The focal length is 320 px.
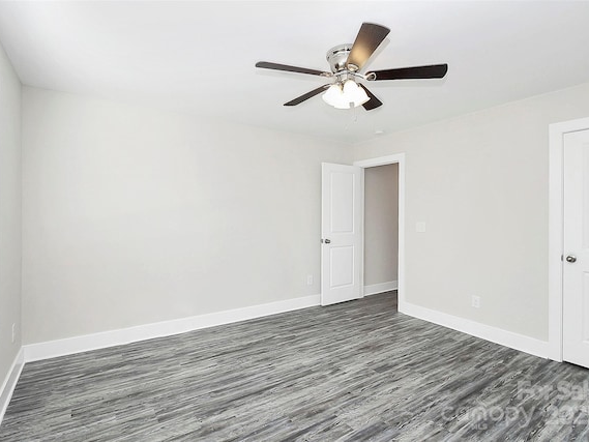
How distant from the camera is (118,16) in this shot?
1.82 m

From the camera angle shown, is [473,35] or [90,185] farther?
[90,185]

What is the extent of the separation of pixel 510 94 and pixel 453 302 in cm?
224

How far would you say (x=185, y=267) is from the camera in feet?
11.8

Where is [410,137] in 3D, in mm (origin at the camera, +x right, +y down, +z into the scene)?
(1494, -1081, 4144)

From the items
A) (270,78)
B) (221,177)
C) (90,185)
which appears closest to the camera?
(270,78)

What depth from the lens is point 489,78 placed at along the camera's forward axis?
8.55 feet

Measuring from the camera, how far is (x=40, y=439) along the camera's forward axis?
73.3 inches

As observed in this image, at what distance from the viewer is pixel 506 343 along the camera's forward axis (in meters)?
3.21

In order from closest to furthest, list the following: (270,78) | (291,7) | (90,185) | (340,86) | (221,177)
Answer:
(291,7) → (340,86) → (270,78) → (90,185) → (221,177)

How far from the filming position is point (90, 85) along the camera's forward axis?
279cm

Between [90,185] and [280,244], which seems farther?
[280,244]

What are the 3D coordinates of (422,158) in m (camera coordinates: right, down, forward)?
(1.60, -0.78, 4.02)

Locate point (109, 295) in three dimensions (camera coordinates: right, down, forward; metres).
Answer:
(-1.84, 0.74, 3.18)

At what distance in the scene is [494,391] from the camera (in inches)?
93.6

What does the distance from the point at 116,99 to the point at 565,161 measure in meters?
4.19

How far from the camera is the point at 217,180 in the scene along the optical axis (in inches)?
149

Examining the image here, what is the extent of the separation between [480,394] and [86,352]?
338 centimetres

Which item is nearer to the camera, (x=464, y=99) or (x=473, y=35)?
(x=473, y=35)

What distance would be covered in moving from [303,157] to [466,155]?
2.01 meters

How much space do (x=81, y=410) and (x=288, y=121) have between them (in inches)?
129

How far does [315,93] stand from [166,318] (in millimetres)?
2772

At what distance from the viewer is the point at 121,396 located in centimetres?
230
